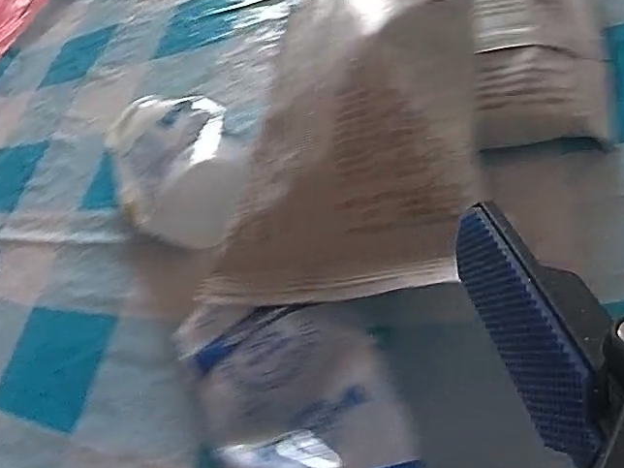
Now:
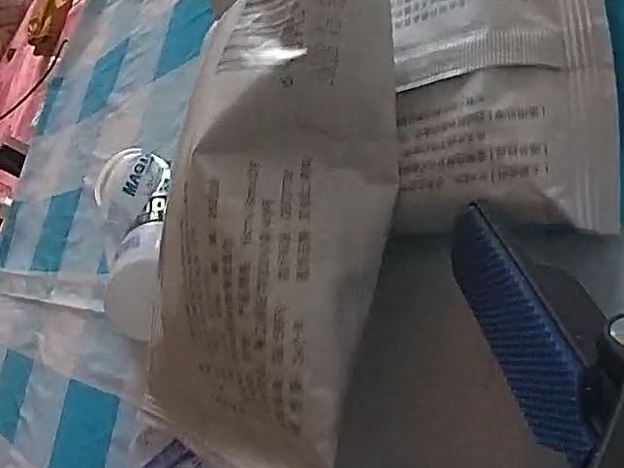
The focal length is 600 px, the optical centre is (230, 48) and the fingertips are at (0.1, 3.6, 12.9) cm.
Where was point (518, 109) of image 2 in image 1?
[557, 70]
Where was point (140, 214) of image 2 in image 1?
[182, 141]
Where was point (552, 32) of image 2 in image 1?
[574, 36]
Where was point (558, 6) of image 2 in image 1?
[576, 25]
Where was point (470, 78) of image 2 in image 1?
[525, 49]
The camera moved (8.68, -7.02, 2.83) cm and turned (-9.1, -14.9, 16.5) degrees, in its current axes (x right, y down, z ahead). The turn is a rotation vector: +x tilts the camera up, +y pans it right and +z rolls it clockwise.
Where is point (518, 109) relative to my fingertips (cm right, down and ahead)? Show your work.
Same point in image 1: (557, 70)
Lens distortion: too large to triangulate
Depth ≈ 11.6 cm
Right of the camera ≈ 6.1 cm
Down from the camera ≈ 1.3 cm
Offset = (right, down, depth) - fingertips = (6.1, 1.3, 11.6) - (0.1, 3.6, 12.9) = (6.0, -2.3, -1.3) cm
Between the fingers? no
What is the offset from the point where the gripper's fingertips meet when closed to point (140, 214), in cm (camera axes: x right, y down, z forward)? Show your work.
Same point in image 1: (182, 141)
Lens distortion: small
Corrected for the turn = (182, 141) rotated by (9.1, 14.9, -16.5) degrees = (352, 34)
Parallax in x = 352 - 140 = 212 px
Pixels from centre = 352 - 230 = 122 px
Depth = (focal length · move right - pixels from centre · move ahead) / parallax = (600 · 8.68 - 122 · 2.83) / 212 = (5208 - 345.26) / 212 = 4862.74 / 212 = 22.9 cm
Right of the camera ≈ -3.5 cm
Down from the camera ≈ 6.6 cm
Offset = (right, down, depth) - fingertips = (-3.5, 6.6, 22.9) - (0.1, 3.6, 12.9) = (-3.6, 3.0, 10.0) cm
Between the fingers? no
